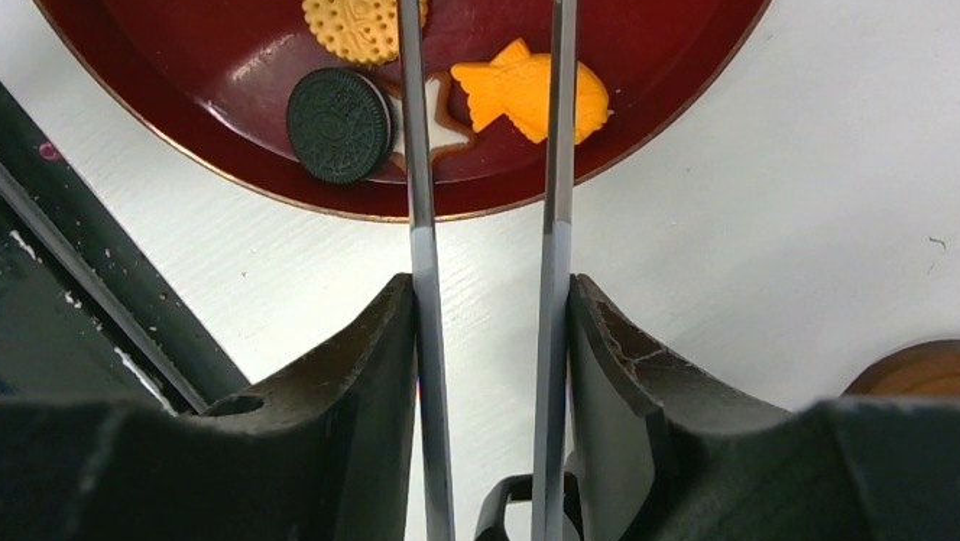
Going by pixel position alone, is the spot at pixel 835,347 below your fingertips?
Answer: Yes.
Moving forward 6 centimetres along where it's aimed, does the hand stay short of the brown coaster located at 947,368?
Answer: No.
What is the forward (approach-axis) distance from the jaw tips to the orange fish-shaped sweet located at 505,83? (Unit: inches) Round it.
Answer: 4 inches.
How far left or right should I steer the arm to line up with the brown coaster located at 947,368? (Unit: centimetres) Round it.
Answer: Right 21 centimetres.
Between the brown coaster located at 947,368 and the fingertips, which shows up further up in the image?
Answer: The fingertips.
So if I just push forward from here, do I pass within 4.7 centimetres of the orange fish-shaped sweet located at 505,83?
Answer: Yes.
